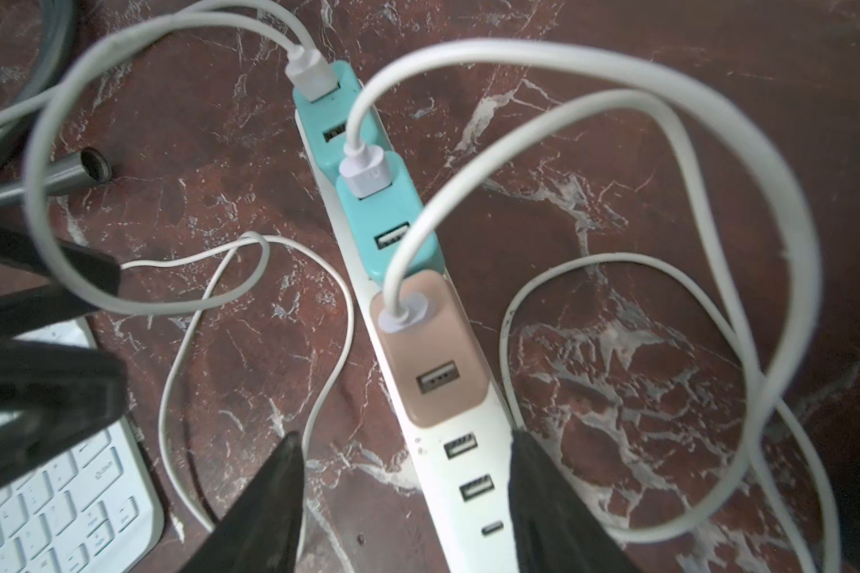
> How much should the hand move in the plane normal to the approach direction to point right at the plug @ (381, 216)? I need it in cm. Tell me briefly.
The gripper should go 0.9cm left and 3.6cm up.
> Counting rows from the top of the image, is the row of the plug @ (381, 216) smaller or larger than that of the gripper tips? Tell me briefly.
The row number is smaller for the plug @ (381, 216).
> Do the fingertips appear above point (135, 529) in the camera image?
Yes.
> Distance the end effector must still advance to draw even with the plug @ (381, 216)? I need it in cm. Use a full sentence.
To be level with the plug @ (381, 216), the gripper must still advance 5.4cm.
